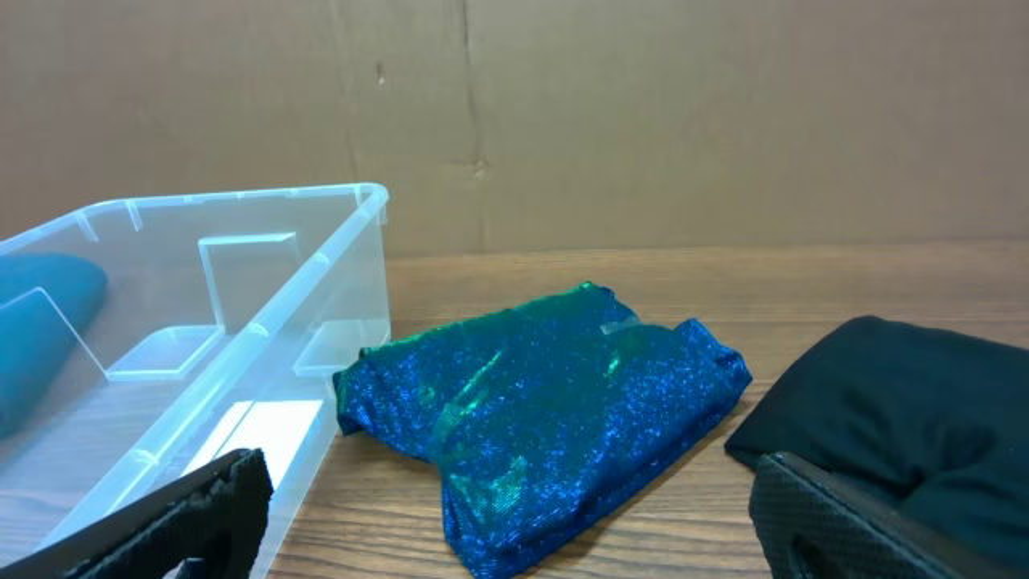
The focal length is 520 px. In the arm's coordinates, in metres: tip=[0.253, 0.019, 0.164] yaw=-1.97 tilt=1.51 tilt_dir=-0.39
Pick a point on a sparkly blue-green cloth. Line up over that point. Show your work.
Sparkly blue-green cloth: pixel (549, 396)
Where the gripper would land: below the picture
Error right in the picture ≈ 0.013 m
Error up in the picture ≈ 0.194 m
Picture right, in the arm's axes = (cos(yaw), sin(yaw)) = (cos(-1.97), sin(-1.97)) = (-0.389, -0.921)
Picture up, in the arm's axes = (-sin(yaw), cos(yaw)) = (0.921, -0.389)
Move = error right × picture right + error up × picture up = 0.013 × (-0.389, -0.921) + 0.194 × (0.921, -0.389) = (0.174, -0.087) m
Goal = tip + move = (0.253, 0.019) + (0.174, -0.087) = (0.427, -0.068) m
Distance to move = √(0.174² + (-0.087)²) = 0.195 m
Lined up already (within 0.02 m)? 0.195 ≥ 0.02, so no
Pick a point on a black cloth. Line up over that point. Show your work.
Black cloth: pixel (894, 407)
Where the gripper would land: below the picture
Error right in the picture ≈ 0.210 m
Error up in the picture ≈ 0.164 m
Picture right, in the arm's axes = (cos(yaw), sin(yaw)) = (cos(-1.97), sin(-1.97)) = (-0.389, -0.921)
Picture up, in the arm's axes = (-sin(yaw), cos(yaw)) = (0.921, -0.389)
Move = error right × picture right + error up × picture up = 0.210 × (-0.389, -0.921) + 0.164 × (0.921, -0.389) = (0.069, -0.257) m
Goal = tip + move = (0.253, 0.019) + (0.069, -0.257) = (0.322, -0.238) m
Distance to move = √(0.069² + (-0.257)²) = 0.266 m
Lined up already (within 0.02 m)? 0.266 ≥ 0.02, so no
